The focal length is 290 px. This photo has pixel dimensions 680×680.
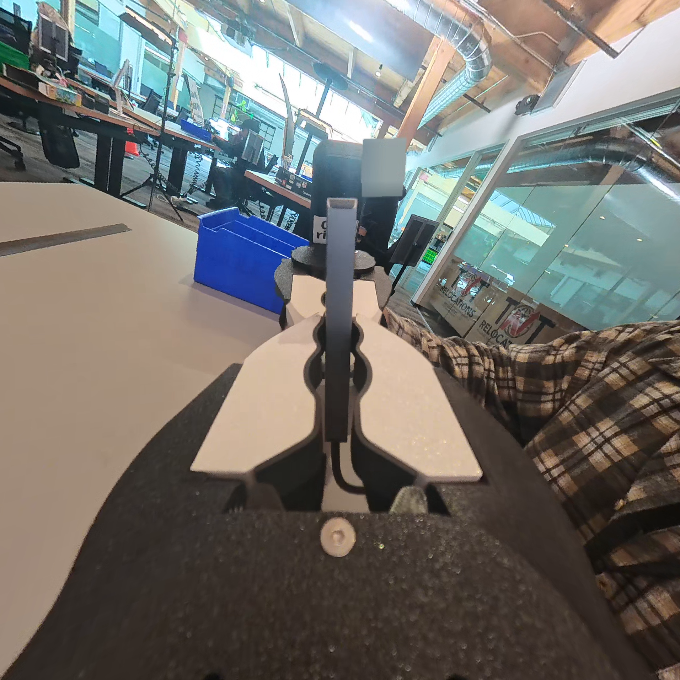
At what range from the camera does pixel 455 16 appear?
105.96 inches

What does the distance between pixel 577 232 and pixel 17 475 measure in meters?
3.88

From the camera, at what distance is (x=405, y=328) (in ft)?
1.20

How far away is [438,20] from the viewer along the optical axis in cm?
273.8

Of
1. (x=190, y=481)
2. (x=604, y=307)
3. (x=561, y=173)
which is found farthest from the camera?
(x=561, y=173)

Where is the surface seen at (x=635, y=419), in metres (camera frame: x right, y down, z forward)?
(0.301, 0.081, 0.291)

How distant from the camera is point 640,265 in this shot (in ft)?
7.44

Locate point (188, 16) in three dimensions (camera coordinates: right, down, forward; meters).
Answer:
(-2.614, -5.578, 4.962)

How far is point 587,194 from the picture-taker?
2.86 metres

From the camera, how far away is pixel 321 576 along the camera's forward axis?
0.04 metres

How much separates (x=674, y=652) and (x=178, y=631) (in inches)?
14.21

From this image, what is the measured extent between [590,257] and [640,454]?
127.60 inches

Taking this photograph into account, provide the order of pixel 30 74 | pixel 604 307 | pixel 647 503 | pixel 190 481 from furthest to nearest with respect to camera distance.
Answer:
pixel 604 307, pixel 30 74, pixel 647 503, pixel 190 481

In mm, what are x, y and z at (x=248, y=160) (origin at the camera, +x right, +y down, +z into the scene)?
(-1093, -2134, 3425)

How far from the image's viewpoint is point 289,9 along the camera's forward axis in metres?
4.57

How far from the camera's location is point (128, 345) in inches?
11.52

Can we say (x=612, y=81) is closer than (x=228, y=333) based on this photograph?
No

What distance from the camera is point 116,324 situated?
30.9 centimetres

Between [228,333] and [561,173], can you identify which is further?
[561,173]

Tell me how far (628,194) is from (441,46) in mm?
2416

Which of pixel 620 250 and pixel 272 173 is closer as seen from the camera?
pixel 620 250

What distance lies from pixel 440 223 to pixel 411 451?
17.686ft

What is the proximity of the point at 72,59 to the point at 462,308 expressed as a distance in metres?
5.63
